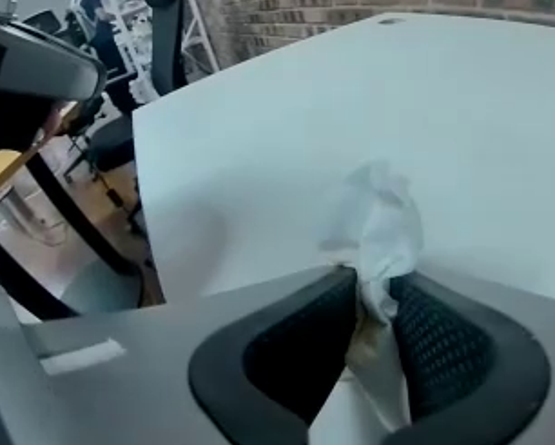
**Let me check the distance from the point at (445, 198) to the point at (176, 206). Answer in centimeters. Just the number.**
18.9

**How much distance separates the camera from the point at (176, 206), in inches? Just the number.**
8.6

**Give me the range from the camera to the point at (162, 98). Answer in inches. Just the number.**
16.3

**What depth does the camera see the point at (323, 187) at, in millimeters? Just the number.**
181

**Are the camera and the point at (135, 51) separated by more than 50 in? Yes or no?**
Yes

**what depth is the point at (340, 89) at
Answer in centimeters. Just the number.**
26.7

